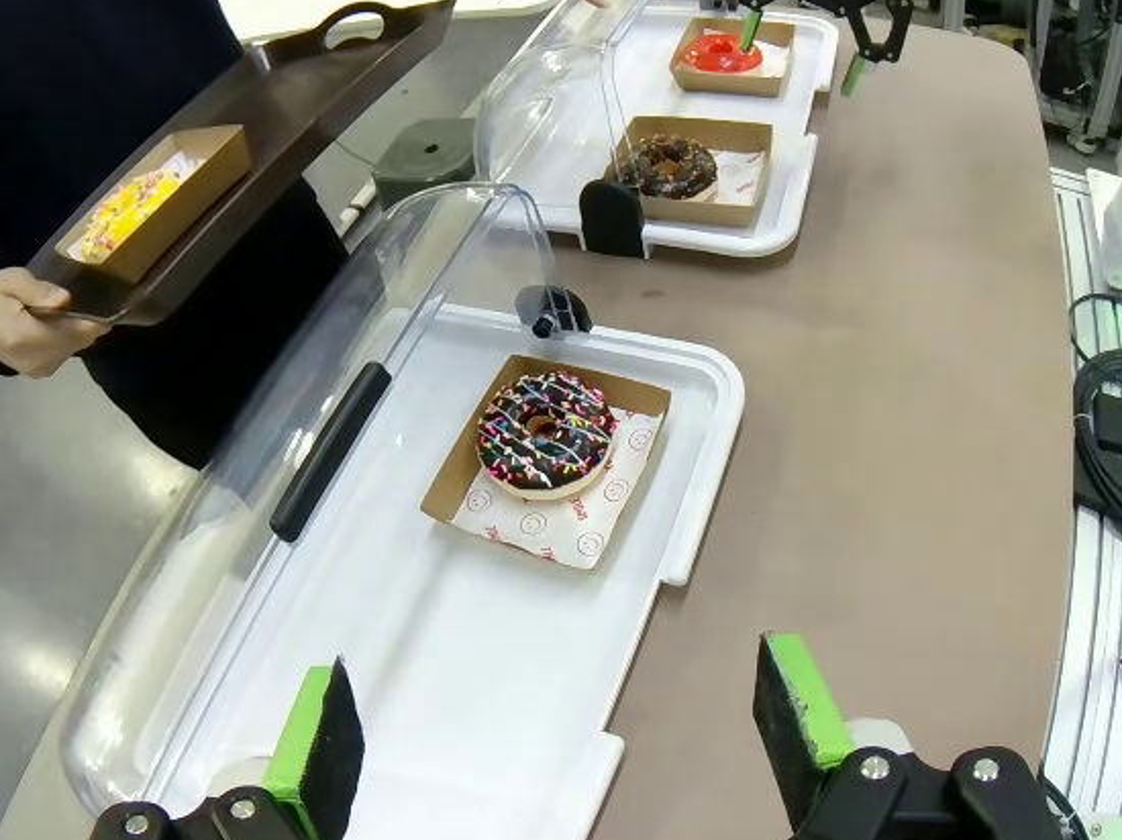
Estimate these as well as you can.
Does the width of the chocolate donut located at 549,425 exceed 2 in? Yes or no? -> yes
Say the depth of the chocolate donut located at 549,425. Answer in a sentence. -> It's about 19.5 in away.
